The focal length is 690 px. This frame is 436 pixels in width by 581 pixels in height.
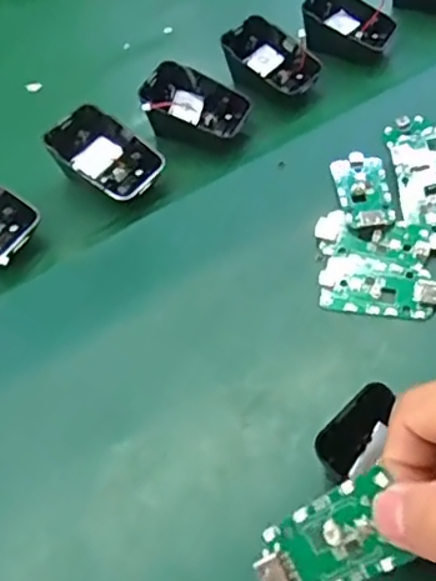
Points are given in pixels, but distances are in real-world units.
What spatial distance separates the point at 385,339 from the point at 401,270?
0.137ft

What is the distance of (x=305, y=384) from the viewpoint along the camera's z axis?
1.176 feet

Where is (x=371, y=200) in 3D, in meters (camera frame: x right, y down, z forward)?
(0.091, -0.053, 0.402)

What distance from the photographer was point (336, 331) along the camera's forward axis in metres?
0.371

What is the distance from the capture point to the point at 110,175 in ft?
1.444

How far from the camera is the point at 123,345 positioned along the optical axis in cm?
37.9

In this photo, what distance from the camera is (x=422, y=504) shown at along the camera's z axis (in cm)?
23.2

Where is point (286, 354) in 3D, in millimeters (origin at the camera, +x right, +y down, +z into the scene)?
(36, 33, 369)

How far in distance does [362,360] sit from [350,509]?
0.357 feet

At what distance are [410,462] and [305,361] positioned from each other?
0.120 m

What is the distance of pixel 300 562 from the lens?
273 millimetres

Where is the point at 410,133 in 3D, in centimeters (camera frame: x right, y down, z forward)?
(12.5, -10.1, 43.1)

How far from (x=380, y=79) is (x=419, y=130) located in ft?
0.254

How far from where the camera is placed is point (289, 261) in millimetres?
398

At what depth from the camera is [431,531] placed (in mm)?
227

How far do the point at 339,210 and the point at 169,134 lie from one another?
142mm

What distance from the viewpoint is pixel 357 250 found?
39.0cm

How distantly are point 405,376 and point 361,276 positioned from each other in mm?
60
